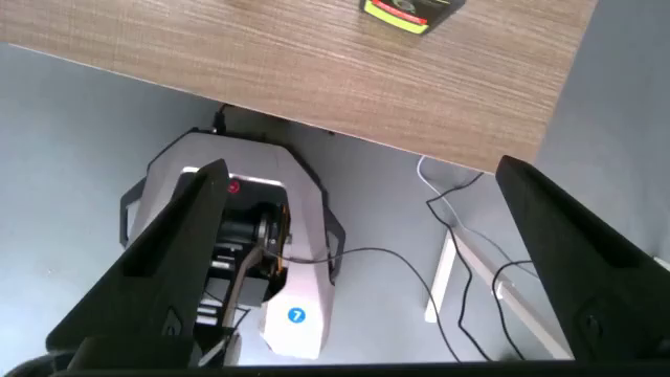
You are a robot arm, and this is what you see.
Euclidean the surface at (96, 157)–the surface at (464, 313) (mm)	1298
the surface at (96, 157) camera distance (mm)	1045
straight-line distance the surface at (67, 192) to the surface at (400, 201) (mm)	1050
